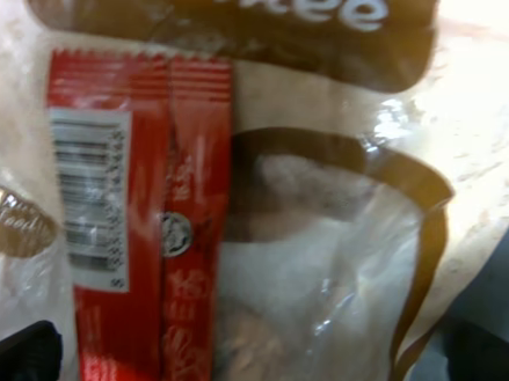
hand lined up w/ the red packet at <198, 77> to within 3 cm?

No.

